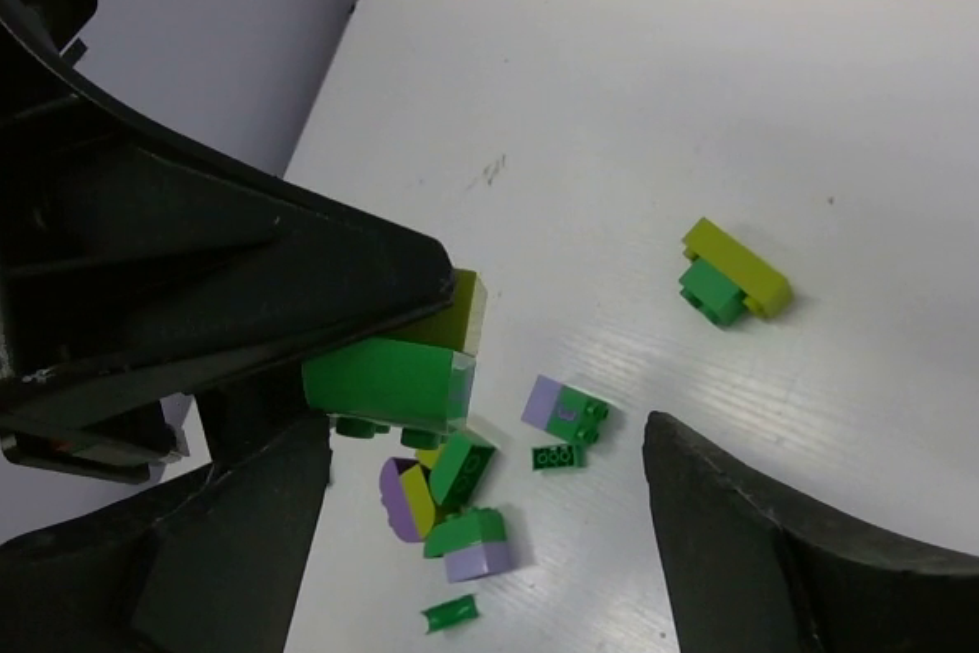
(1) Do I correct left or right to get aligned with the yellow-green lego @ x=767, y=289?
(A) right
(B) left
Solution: A
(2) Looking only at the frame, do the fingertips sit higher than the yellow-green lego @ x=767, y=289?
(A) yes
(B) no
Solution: B
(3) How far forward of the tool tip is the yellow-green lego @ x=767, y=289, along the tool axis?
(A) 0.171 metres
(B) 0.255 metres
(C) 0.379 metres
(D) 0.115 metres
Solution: A
